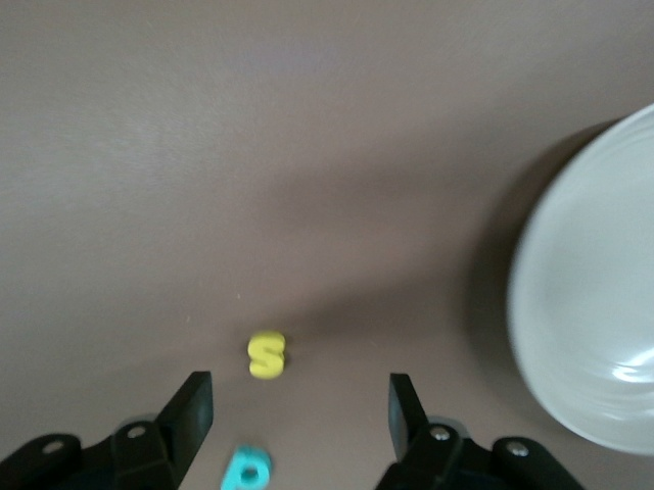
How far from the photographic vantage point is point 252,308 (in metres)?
0.221

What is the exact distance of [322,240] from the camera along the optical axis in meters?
0.214

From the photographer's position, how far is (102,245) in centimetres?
20.9

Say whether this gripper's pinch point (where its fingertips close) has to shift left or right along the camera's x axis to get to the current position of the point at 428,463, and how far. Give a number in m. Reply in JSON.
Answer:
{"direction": "right", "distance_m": 0.035}

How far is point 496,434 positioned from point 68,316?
0.262 m

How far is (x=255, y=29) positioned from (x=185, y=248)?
117 mm

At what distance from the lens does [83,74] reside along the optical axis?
0.627 feet

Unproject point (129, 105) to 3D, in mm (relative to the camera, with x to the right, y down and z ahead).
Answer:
(-100, -70, 195)

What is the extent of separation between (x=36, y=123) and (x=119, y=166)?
4.4 centimetres

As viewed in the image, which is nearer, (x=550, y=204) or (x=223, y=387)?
(x=550, y=204)

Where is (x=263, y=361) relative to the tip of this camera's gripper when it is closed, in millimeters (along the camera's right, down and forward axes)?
(-26, 5, 57)

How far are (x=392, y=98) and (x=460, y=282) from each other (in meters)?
0.106

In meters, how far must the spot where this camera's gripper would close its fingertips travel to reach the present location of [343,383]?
0.075

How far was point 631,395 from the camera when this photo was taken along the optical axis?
0.770ft

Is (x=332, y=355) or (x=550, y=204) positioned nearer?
(x=550, y=204)

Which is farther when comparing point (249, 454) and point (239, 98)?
point (249, 454)

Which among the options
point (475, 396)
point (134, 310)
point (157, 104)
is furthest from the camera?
point (475, 396)

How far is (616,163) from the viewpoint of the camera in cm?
20.6

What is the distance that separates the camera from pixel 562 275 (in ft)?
0.715

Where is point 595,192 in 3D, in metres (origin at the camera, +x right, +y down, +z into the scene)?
(0.142, -0.029, 0.209)

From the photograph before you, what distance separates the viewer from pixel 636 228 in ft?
0.708

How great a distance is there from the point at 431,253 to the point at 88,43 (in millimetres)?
202

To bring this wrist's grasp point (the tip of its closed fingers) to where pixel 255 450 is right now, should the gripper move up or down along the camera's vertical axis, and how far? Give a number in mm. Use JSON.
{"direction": "down", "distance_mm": 64}

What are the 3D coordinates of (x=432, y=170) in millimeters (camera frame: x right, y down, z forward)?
(55, -40, 209)

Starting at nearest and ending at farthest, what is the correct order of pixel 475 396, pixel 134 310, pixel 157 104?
1. pixel 157 104
2. pixel 134 310
3. pixel 475 396

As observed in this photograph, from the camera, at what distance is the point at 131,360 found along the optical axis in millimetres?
224

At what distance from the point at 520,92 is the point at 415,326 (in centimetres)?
13.7
